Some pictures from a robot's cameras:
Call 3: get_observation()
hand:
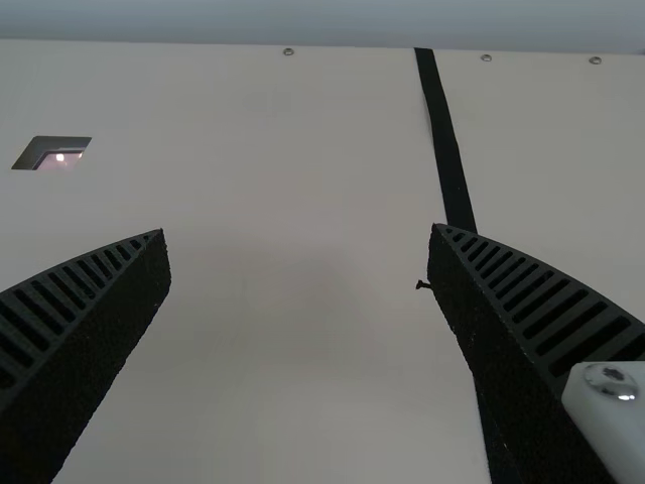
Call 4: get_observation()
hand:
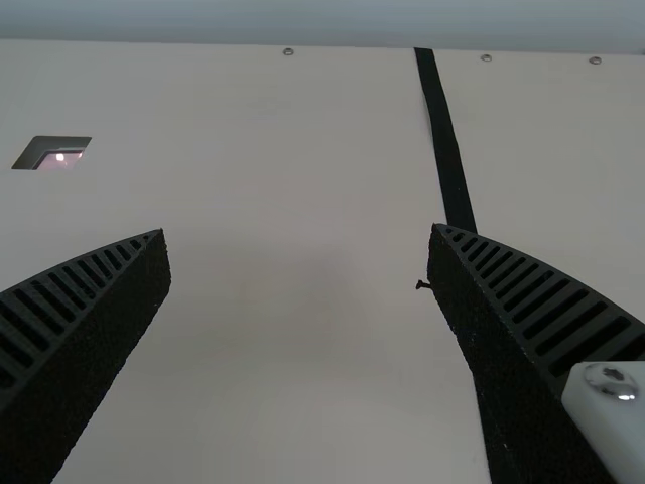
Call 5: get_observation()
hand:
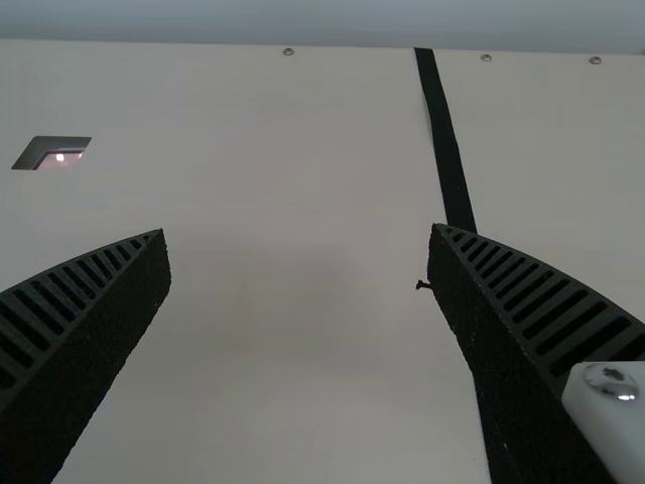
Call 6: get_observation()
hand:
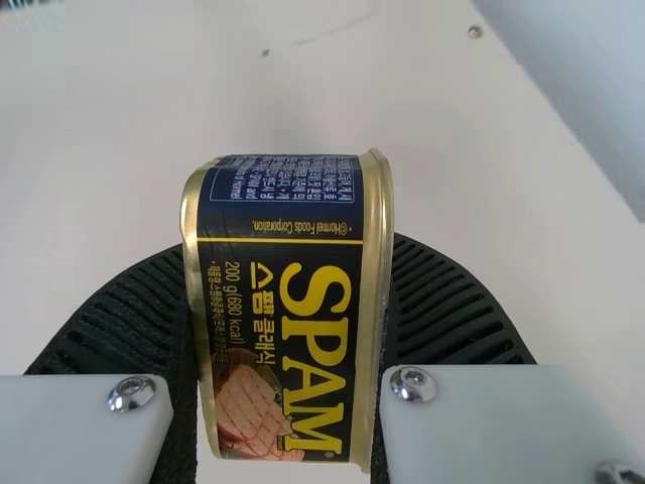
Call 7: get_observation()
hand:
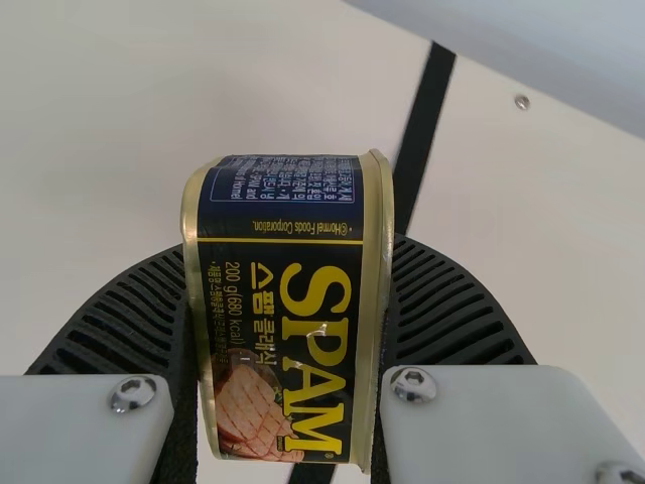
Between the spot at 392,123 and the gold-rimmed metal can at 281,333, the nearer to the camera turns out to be the gold-rimmed metal can at 281,333.
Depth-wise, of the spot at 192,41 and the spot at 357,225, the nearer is the spot at 357,225.
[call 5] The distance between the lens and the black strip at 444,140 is 40.6 cm.
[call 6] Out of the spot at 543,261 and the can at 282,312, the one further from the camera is the spot at 543,261.
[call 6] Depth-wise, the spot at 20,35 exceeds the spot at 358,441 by 26.4 cm.
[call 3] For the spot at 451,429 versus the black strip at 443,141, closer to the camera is the spot at 451,429.
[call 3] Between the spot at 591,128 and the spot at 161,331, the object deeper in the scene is the spot at 591,128.
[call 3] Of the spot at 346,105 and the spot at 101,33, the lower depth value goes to the spot at 346,105.
